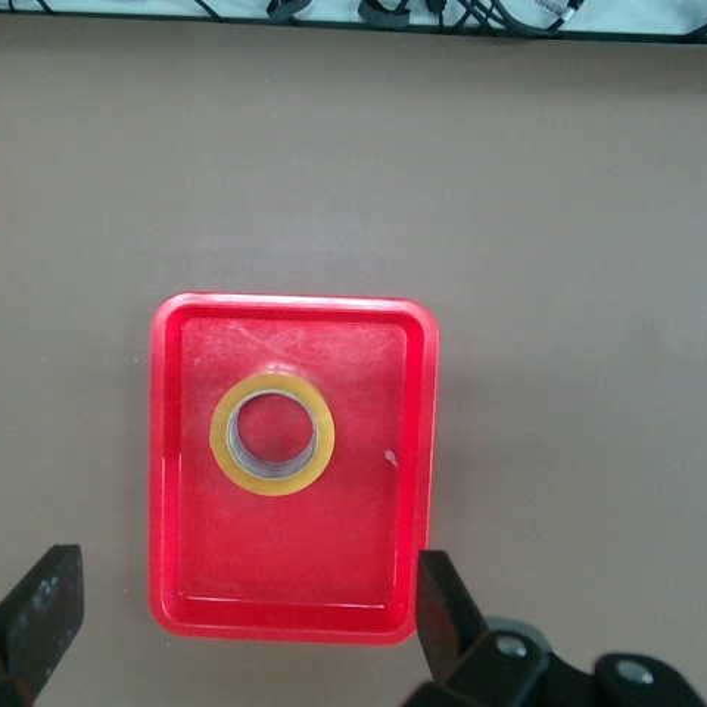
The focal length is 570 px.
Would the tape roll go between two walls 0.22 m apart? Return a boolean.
true
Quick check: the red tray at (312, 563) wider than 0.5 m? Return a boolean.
false
